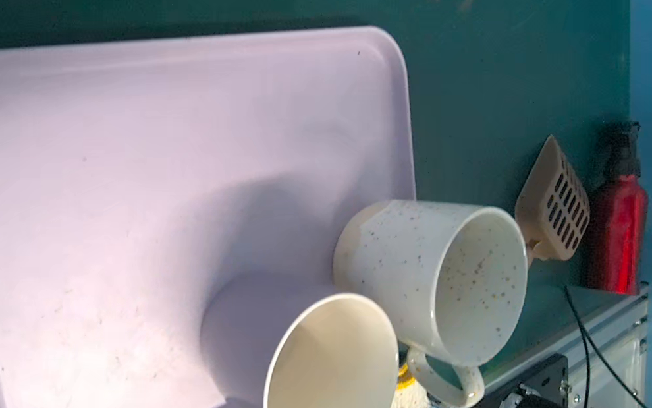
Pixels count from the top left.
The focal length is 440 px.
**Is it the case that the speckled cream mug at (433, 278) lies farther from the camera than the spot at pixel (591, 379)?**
Nope

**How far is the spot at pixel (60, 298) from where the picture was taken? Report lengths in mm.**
213 millimeters

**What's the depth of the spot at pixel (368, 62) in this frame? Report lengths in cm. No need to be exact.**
34 centimeters

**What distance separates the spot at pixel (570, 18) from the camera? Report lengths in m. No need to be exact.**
0.51 meters

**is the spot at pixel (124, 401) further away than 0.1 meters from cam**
Yep

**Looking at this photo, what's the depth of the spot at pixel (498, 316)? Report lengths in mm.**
309 millimeters

